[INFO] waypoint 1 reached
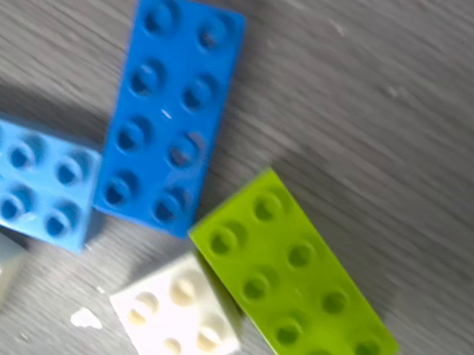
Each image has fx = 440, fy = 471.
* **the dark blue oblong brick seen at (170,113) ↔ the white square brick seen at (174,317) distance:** 5.9 cm
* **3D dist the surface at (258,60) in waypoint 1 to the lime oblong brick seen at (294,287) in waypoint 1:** 6.7 cm
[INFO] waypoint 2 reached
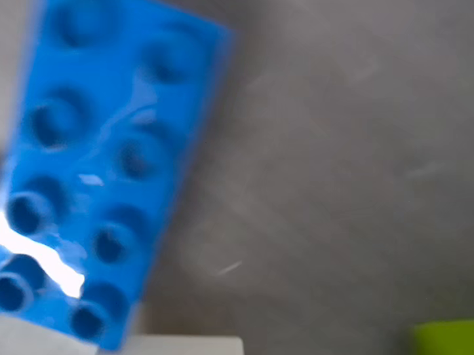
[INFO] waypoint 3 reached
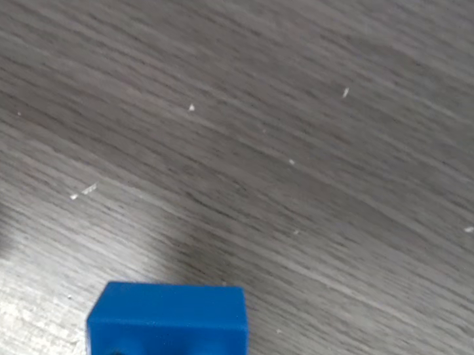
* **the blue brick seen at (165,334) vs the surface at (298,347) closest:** The blue brick seen at (165,334)
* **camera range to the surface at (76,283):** 13.8 cm
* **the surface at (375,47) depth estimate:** 12.9 cm
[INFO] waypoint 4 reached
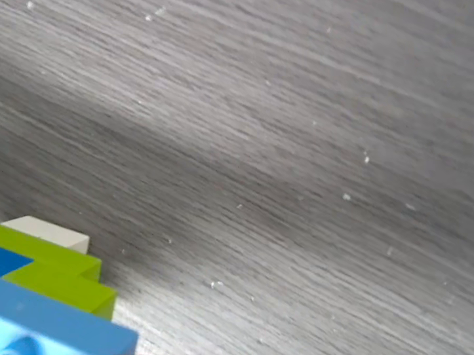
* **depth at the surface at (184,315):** 17.8 cm
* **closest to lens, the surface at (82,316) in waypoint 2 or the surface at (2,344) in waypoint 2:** The surface at (82,316) in waypoint 2
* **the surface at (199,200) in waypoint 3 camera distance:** 13.5 cm
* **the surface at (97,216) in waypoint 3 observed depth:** 13.5 cm
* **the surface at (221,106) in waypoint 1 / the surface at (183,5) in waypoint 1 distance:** 2.8 cm
